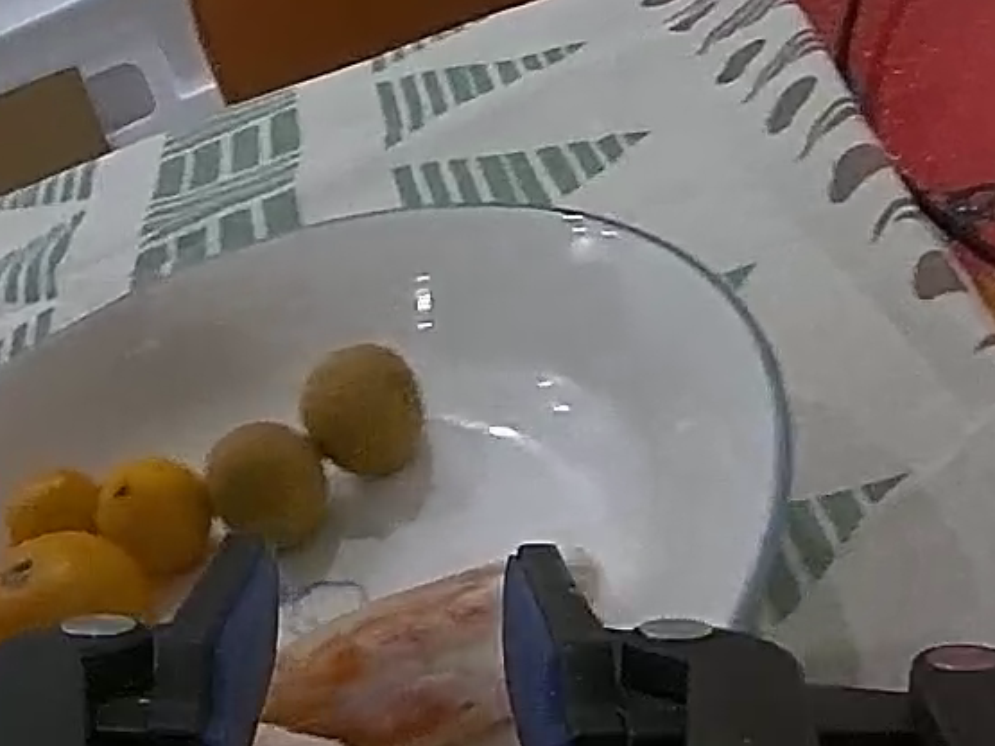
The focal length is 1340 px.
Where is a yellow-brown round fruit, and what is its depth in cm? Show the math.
Location: (361, 404)
Edges: (351, 346), (373, 477)
Span in pixels = sqrt((373 - 351)^2 + (477 - 346)^2) = 133 px
Real span: about 2.7 cm
Distance = focal length * real span / span in pixels = 1340 * 2.7 / 133 = 27.2 cm
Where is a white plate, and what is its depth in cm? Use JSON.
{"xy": [599, 388], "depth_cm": 25.5}
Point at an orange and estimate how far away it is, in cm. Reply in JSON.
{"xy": [52, 581], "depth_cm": 23.8}
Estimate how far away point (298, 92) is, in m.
0.51
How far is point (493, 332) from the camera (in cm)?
28.1
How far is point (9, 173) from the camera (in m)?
1.78
